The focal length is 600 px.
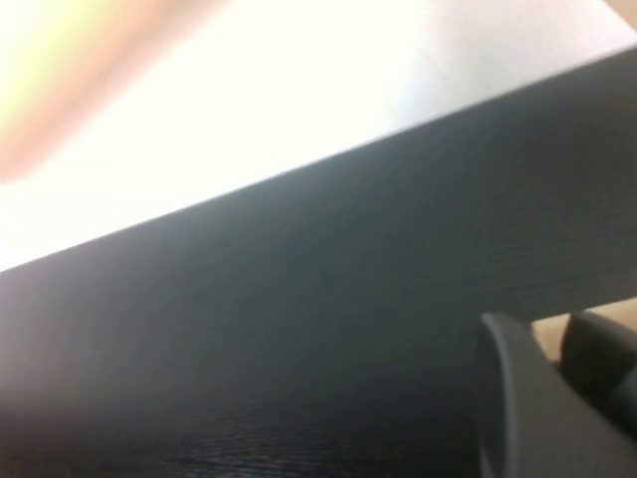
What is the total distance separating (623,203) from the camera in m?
0.332

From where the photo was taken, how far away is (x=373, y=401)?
0.375 metres

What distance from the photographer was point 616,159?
343 millimetres

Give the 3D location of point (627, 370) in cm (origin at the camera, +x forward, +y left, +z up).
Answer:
(9.2, -4.8, -1.9)

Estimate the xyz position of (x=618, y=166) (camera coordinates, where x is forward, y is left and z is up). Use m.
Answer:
(0.341, -0.173, 0.044)

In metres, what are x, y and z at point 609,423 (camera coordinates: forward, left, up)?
(0.078, -0.038, -0.023)

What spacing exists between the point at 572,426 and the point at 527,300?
28.3 cm

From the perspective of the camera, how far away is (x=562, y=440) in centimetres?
7.3

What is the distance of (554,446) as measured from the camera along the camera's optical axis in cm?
7.2

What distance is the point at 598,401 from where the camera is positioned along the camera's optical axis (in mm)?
91

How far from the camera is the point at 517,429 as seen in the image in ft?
0.256

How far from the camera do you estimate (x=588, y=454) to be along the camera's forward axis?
0.229 feet

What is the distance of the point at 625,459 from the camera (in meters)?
0.069
